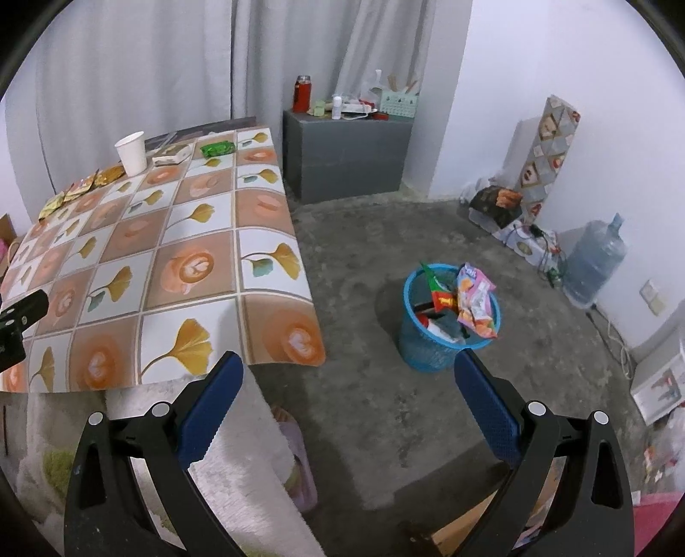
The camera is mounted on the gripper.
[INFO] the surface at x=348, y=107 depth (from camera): 96.8 cm
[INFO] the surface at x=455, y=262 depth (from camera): 100.1 cm
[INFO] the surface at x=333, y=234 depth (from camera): 103.8 cm
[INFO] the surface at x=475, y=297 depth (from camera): 56.3 cm
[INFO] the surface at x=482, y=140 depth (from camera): 115.4 cm
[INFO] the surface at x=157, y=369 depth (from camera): 15.1 cm
